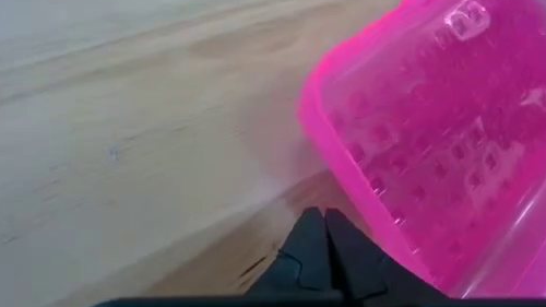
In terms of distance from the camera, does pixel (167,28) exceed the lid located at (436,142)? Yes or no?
no
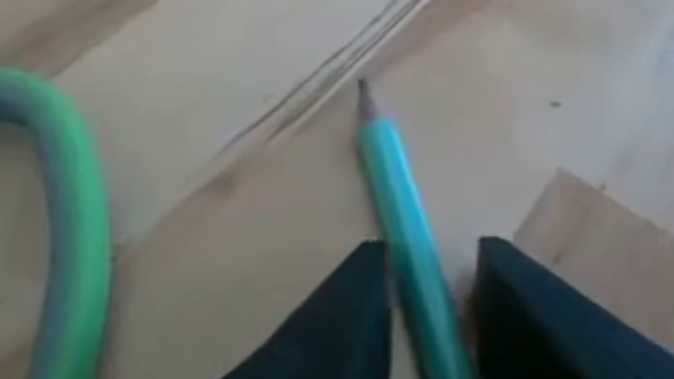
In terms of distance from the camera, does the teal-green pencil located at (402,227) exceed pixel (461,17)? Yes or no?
no
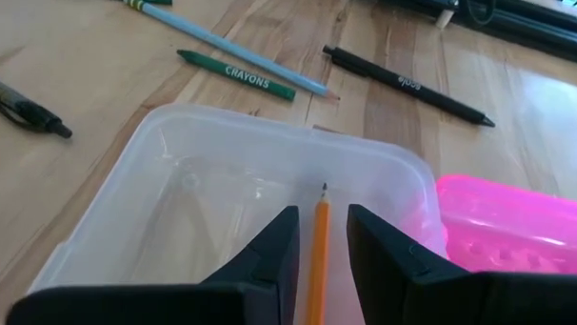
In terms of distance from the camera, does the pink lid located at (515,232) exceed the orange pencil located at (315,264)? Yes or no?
yes
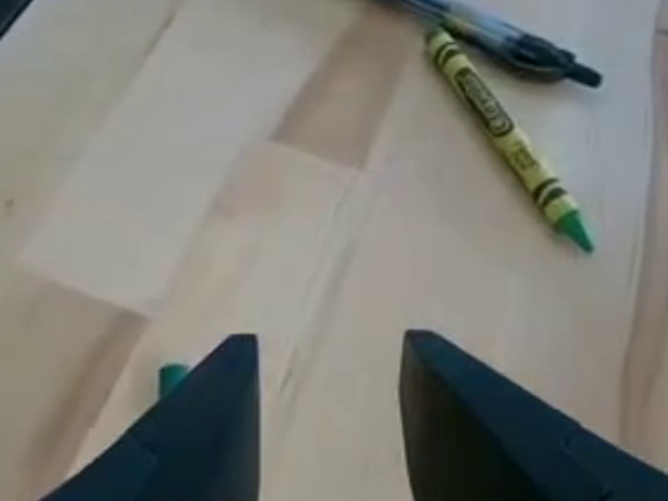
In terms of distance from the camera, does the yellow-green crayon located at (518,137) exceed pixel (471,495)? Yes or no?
yes
